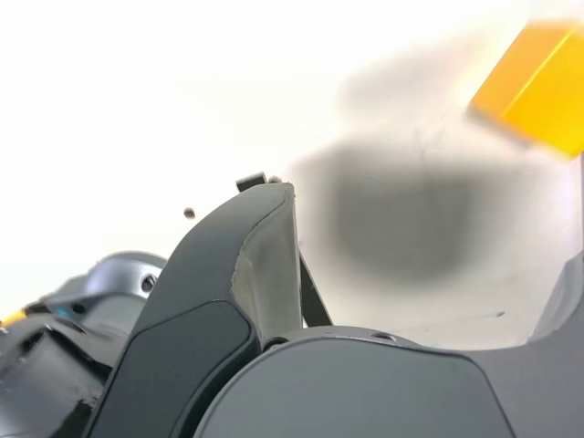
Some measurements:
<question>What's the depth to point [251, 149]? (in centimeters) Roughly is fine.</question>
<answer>Approx. 21 cm</answer>
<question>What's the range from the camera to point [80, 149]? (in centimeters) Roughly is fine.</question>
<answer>Approx. 23 cm</answer>
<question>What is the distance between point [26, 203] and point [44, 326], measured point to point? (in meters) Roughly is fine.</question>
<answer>Approx. 0.12 m</answer>
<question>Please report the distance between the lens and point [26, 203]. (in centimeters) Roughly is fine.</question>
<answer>Approx. 25 cm</answer>
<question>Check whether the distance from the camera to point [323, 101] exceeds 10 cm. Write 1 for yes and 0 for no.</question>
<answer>1</answer>
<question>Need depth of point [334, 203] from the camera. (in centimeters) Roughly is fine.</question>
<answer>Approx. 22 cm</answer>
